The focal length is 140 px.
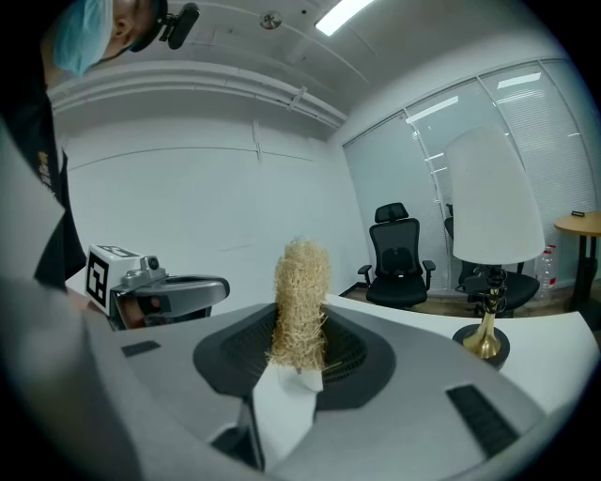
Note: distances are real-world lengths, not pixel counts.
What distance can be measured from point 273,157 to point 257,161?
0.235m

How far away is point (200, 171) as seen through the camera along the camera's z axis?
1.179m

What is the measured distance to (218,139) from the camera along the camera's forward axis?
4.235ft

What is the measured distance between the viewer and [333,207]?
82.99 inches

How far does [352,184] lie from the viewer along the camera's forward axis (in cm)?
208.4

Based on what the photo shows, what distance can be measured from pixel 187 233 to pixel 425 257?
2.616 m

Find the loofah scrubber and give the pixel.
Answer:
(300, 301)

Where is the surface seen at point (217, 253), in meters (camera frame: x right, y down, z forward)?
(-0.757, 0.155, 1.203)

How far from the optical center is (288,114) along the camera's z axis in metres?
1.900

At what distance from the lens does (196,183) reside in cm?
115.3

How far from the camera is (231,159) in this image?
1361 millimetres

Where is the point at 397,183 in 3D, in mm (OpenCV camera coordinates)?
(1275, -685, 1564)

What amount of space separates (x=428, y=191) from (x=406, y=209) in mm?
355

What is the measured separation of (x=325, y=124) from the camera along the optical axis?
222.1cm

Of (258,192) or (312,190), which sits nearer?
(258,192)

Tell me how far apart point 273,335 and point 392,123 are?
7.847ft

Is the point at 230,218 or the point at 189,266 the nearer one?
the point at 189,266

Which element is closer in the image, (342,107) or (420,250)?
(420,250)
